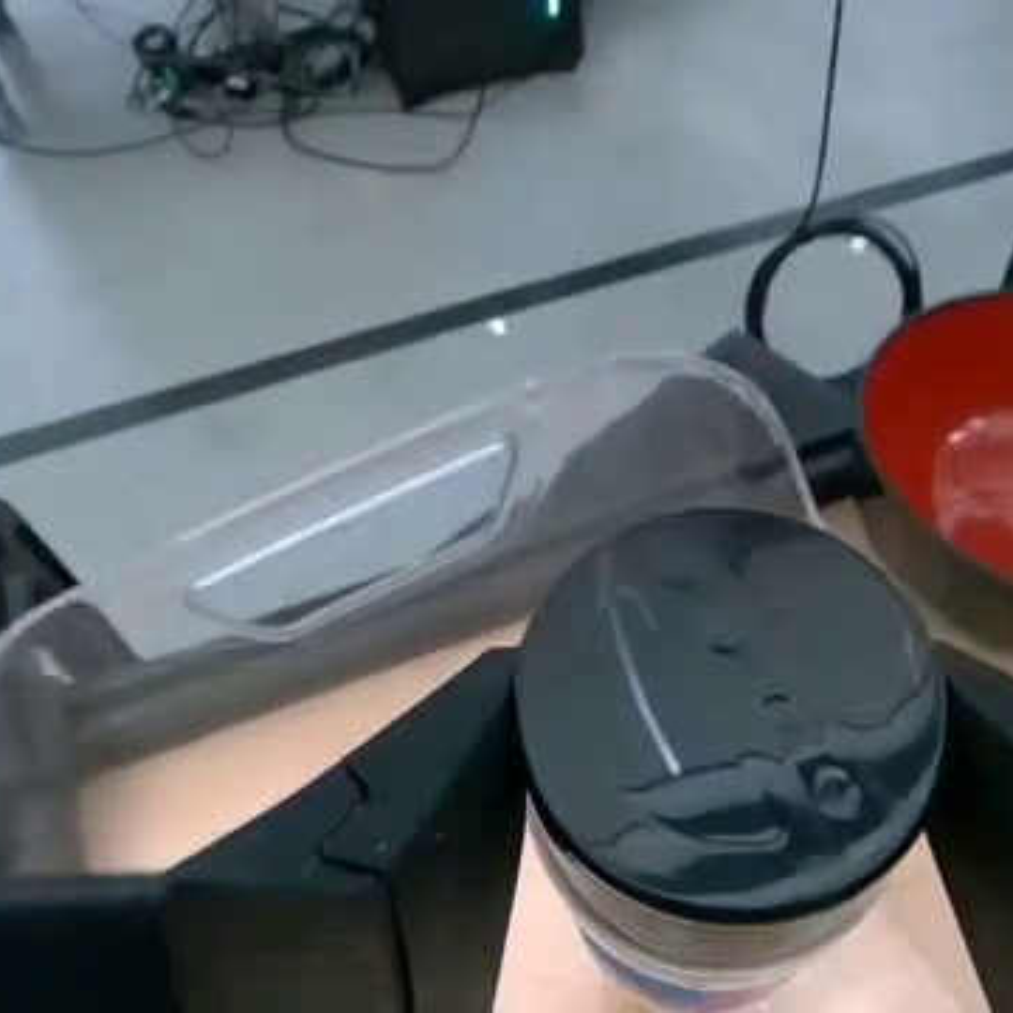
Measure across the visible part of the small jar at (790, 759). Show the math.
Actual span: about 3.8 cm
Edges: (524, 759), (941, 759)
Apparent span = 941 - 524 = 417 px
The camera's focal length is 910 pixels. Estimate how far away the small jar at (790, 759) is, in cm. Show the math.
Distance from the camera = focal length * actual span / apparent span = 910 * 3.8 / 417 = 8.3 cm
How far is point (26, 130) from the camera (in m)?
2.07
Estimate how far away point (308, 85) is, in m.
2.10
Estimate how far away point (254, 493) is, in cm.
140.2
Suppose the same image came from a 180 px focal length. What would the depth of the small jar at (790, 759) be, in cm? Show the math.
Distance from the camera = focal length * actual span / apparent span = 180 * 3.8 / 417 = 1.6 cm
